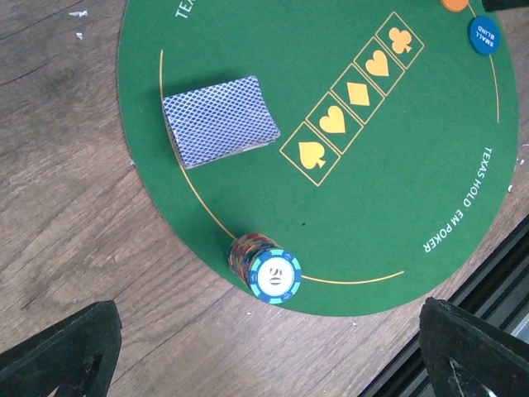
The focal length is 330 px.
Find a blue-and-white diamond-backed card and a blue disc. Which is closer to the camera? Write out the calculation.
Blue-and-white diamond-backed card: at (221, 120), depth: about 28.3 cm
Blue disc: at (483, 32), depth: about 41.0 cm
Depths: 28.3 < 41.0
Closer: blue-and-white diamond-backed card
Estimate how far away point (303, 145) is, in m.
0.336
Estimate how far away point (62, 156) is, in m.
0.274
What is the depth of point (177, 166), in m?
0.298
